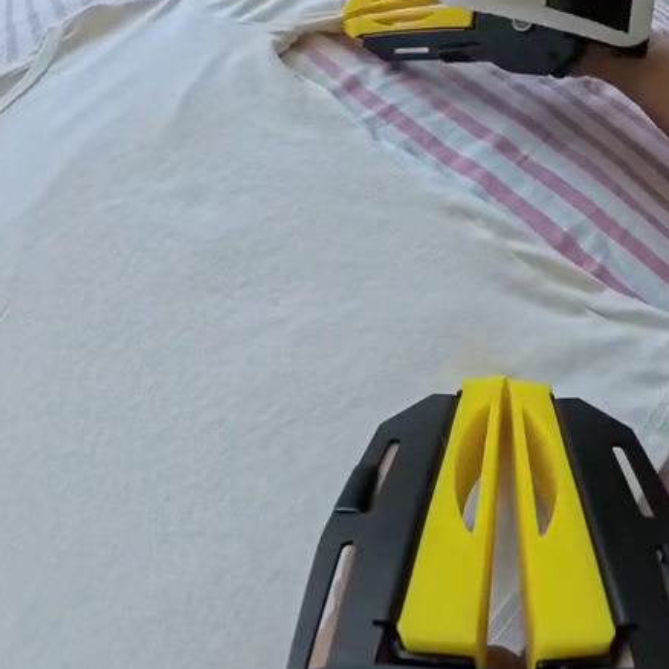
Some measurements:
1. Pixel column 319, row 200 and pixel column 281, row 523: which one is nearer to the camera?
Pixel column 281, row 523 is nearer.
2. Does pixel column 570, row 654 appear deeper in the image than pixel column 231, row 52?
No
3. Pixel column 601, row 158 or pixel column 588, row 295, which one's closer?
Pixel column 588, row 295 is closest.
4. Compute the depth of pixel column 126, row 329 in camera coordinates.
Approximately 24.1 centimeters.
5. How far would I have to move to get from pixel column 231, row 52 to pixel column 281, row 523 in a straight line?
It's about 37.4 centimeters.
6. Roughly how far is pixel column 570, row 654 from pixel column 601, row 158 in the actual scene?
Just about 35.8 centimeters.
